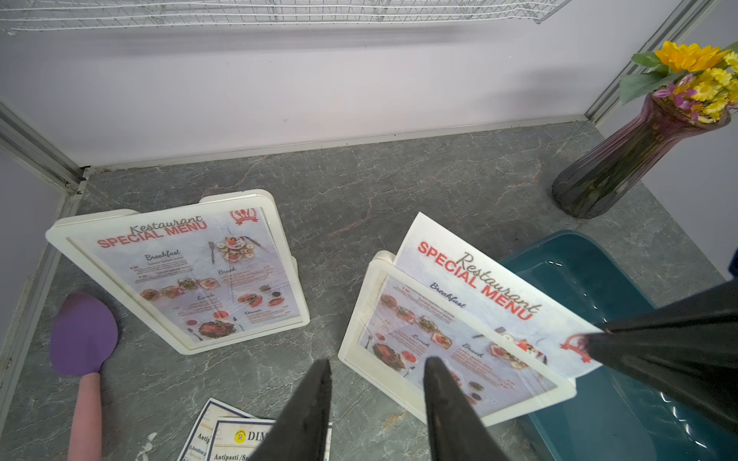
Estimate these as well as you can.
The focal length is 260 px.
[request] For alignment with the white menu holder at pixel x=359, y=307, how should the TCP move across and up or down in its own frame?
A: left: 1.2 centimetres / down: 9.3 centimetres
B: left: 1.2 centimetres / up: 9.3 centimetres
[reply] A
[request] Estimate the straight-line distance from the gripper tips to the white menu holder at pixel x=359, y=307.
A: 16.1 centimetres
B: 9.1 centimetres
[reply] A
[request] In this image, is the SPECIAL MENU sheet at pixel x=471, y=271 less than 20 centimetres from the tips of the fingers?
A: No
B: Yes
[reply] B
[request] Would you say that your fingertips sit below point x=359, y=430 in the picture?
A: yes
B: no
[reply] B
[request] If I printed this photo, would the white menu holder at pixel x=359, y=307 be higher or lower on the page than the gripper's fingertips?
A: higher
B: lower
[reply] A
